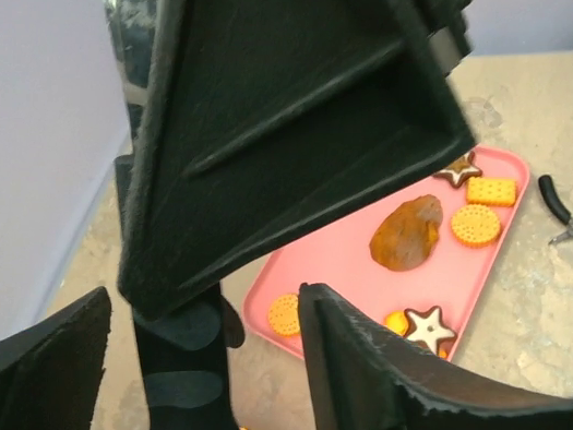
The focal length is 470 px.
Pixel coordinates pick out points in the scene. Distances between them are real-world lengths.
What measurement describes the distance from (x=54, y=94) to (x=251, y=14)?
672 millimetres

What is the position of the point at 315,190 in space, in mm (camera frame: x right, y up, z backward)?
(6, 5, -101)

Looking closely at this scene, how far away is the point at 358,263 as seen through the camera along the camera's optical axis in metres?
0.54

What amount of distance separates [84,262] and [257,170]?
62.6 centimetres

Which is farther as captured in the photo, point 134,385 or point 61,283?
point 61,283

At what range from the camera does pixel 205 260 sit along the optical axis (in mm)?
102

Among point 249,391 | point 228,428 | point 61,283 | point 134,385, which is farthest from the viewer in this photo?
point 61,283

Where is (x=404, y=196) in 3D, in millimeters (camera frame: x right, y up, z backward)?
(135, 21, -564)

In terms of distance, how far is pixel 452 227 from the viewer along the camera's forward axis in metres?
0.52

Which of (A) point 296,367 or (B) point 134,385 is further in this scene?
(B) point 134,385

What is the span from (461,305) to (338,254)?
137 millimetres

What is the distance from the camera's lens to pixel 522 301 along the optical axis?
0.47 meters

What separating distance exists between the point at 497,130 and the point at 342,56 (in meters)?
0.54

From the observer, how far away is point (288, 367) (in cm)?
49.7

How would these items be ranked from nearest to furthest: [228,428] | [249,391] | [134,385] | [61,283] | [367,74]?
[367,74]
[228,428]
[249,391]
[134,385]
[61,283]

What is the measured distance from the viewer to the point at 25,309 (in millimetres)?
629

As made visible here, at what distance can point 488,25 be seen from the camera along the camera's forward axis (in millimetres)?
647

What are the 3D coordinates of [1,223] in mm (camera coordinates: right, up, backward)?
(-382, -11, -590)

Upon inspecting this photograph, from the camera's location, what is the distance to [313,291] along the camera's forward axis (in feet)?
0.47

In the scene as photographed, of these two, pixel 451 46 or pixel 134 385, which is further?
pixel 134 385

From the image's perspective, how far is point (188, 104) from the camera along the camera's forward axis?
90mm

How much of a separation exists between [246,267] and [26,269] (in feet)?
1.06

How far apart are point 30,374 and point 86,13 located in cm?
75.1
